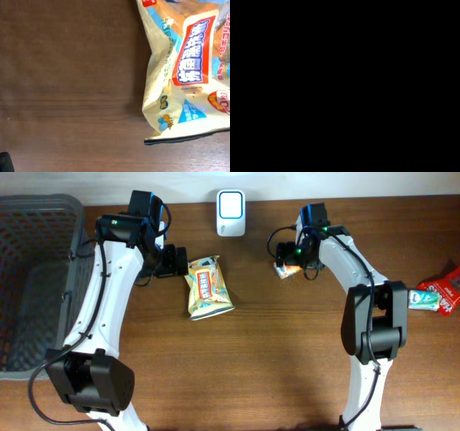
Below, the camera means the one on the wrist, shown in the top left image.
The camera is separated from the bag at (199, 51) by 24.5 centimeters.
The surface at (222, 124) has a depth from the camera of 24.9 centimeters.
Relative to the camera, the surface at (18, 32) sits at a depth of 26.6 centimeters.
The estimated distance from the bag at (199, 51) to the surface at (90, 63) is 12.8 centimeters.
